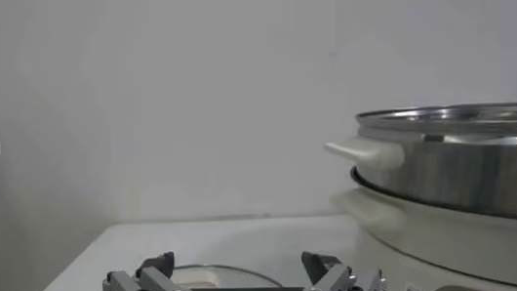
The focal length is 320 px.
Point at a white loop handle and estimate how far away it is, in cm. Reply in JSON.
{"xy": [378, 155], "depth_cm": 30.1}
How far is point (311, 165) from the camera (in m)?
0.670
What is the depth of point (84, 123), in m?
0.664
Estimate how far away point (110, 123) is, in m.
0.662
